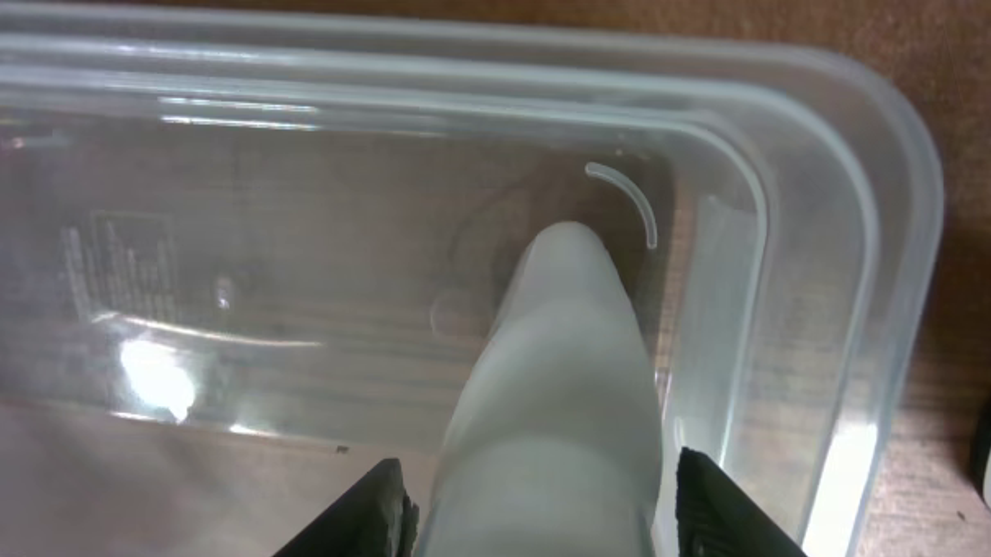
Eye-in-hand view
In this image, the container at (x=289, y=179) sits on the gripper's left.
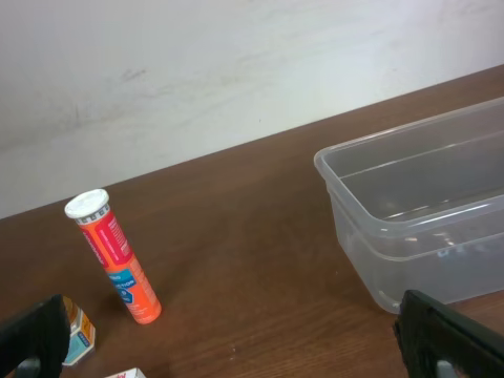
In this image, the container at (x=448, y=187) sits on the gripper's right.
